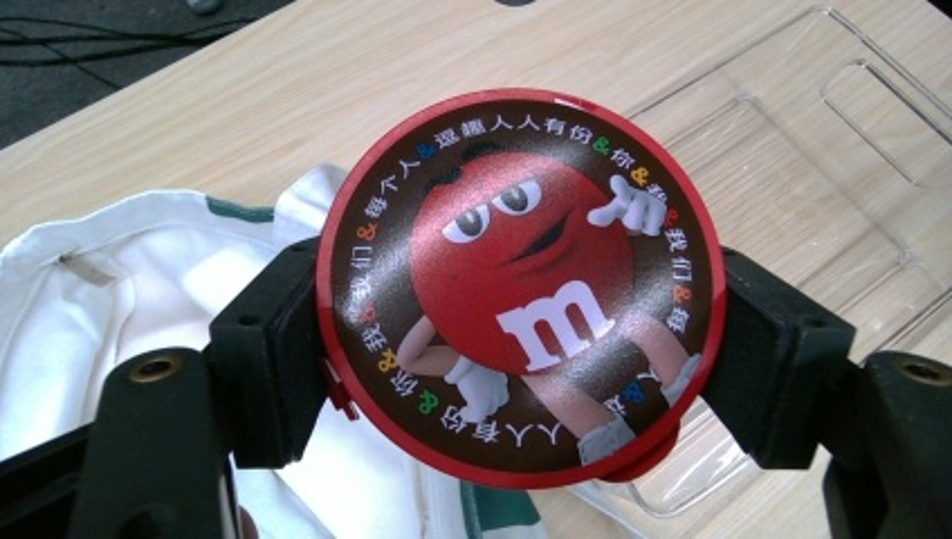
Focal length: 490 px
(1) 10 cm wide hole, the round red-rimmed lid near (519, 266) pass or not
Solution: Yes
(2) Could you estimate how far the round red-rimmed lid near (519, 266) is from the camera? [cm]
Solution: 8.4
